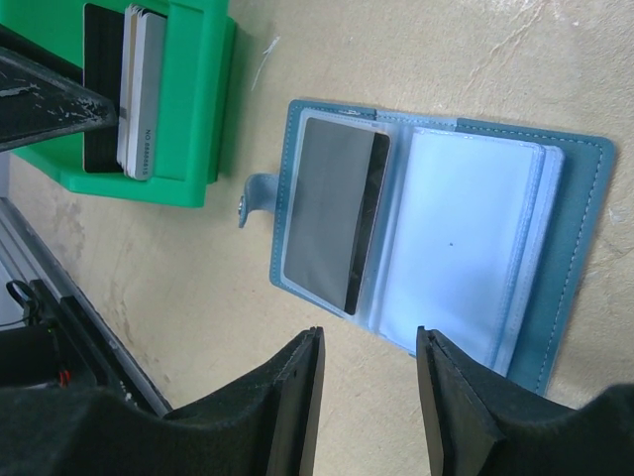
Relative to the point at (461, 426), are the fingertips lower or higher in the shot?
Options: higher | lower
higher
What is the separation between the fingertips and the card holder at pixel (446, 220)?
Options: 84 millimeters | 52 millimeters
52 millimeters
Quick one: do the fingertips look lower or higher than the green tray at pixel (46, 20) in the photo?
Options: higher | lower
lower
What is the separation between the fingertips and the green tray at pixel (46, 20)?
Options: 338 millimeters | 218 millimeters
338 millimeters
